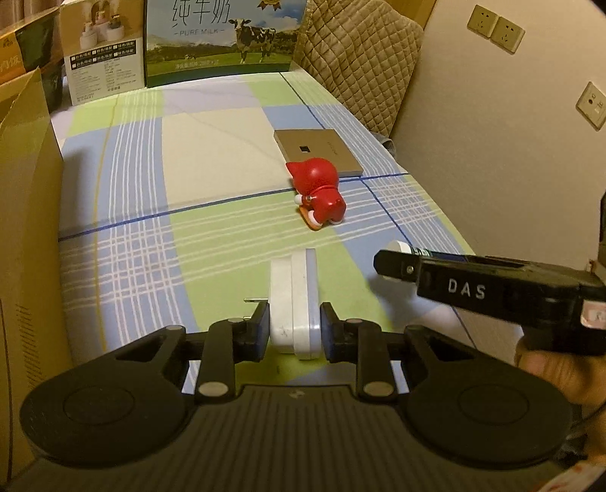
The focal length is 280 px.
Which of these is closer to the viewer: the spot at pixel column 321, row 287 or the spot at pixel column 330, row 96?
the spot at pixel column 321, row 287
What's the distance from my viewpoint to the spot at pixel column 156, row 47?
31.9 centimeters
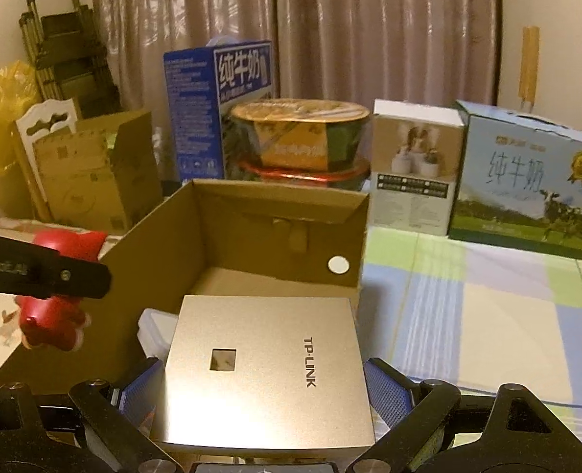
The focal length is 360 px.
Which of these is closer to the viewer: the spot at pixel column 290, row 118 or the spot at pixel column 423, row 68?
the spot at pixel column 290, row 118
What's the distance from my viewpoint to the spot at pixel column 377, row 314?
41.0 centimeters
